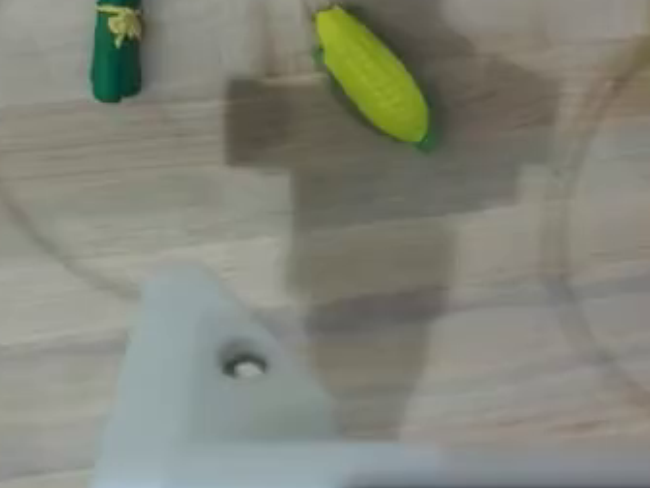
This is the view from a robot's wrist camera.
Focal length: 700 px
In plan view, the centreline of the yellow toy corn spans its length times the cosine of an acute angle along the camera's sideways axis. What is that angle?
Roughly 44°
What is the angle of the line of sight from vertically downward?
Roughly 13°
